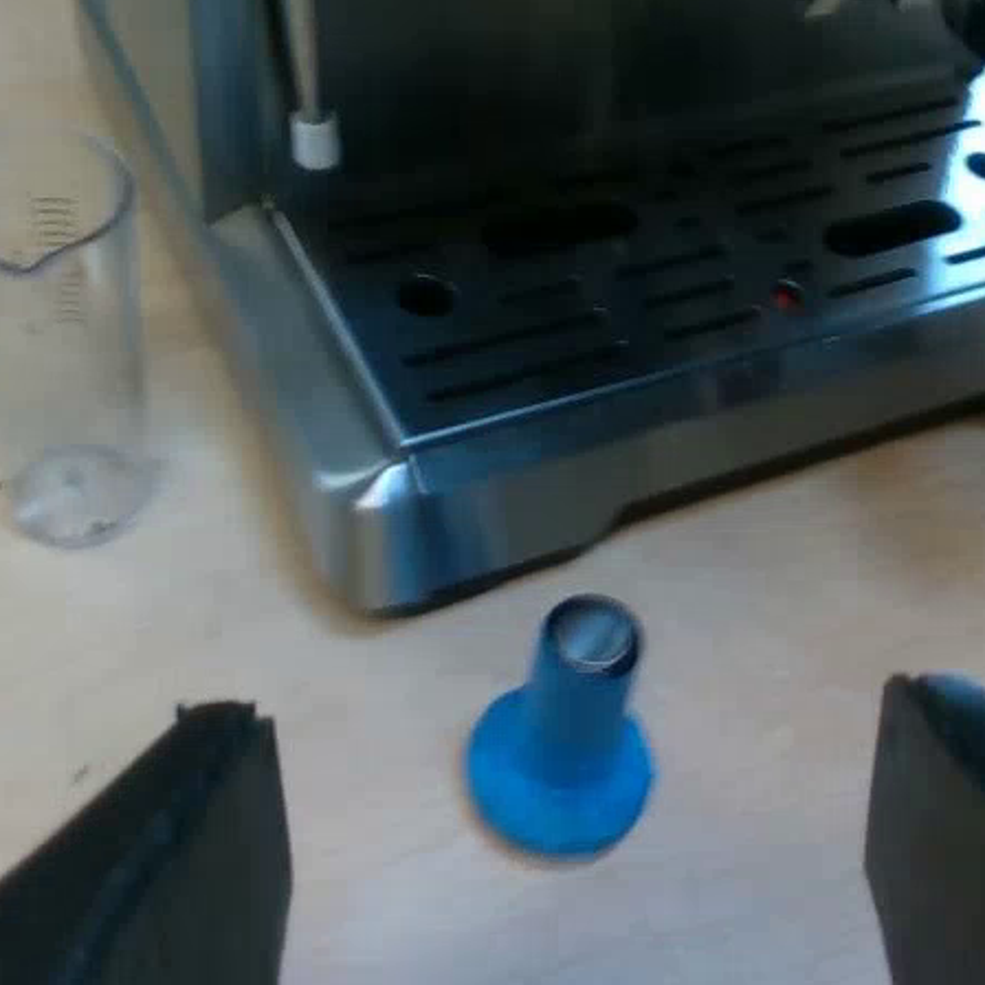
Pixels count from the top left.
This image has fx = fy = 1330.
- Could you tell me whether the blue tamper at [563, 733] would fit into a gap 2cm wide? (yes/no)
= no
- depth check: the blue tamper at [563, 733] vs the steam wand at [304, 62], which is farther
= steam wand
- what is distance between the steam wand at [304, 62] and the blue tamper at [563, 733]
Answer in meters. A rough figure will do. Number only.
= 0.20
